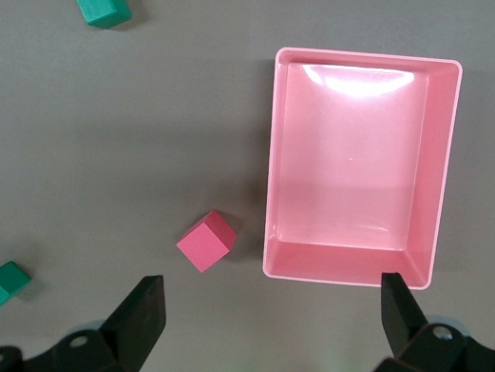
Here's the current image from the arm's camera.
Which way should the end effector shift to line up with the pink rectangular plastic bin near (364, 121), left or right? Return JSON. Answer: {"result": "right"}
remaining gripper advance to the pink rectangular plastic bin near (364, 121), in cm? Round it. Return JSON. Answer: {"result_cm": 42}
